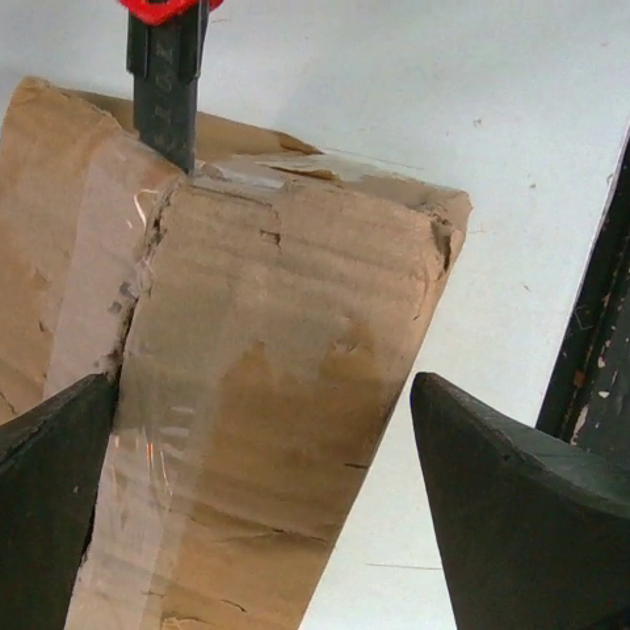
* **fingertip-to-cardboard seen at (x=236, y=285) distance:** 3.1 centimetres.
